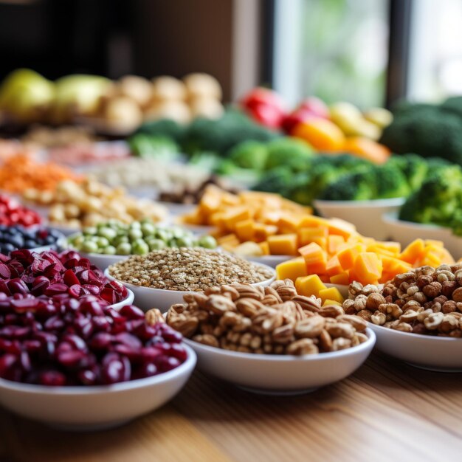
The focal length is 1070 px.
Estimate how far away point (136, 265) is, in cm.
91.1
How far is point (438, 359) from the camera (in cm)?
80.2
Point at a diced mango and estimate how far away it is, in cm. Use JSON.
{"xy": [291, 269], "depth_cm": 92.1}
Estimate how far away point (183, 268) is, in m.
0.882
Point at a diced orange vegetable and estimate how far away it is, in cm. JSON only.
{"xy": [283, 244], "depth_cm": 99.5}
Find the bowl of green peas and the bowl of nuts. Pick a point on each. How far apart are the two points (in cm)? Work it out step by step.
Bowl of green peas: pixel (132, 240), depth ≈ 100.2 cm
Bowl of nuts: pixel (270, 337), depth ≈ 74.9 cm
Gap in the image plane ≈ 13.7 cm
Depth gap = 100.2 − 74.9 = 25.3 cm
Distance = √(gap in the image plane² + depth gap²) = √(13.7² + 25.3²) = 28.8 cm
